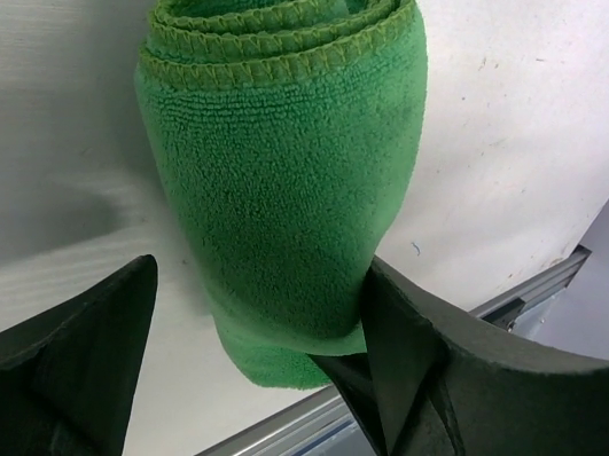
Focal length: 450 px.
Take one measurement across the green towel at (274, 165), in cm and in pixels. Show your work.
Physical span ~ 6.0 cm
Edges: (155, 156), (410, 177)
Apparent span = sqrt((410 - 155)**2 + (177 - 156)**2) = 256 px
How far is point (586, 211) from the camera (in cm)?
55.1
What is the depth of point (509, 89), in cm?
27.3
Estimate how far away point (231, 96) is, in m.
0.08
